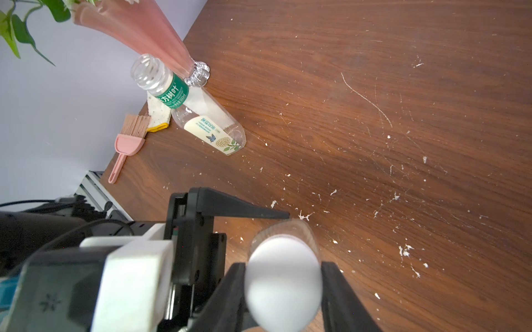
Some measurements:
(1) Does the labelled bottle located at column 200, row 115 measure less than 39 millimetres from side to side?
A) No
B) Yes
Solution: A
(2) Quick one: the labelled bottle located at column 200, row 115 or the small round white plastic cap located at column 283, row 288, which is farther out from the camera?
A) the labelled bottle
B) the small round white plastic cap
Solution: A
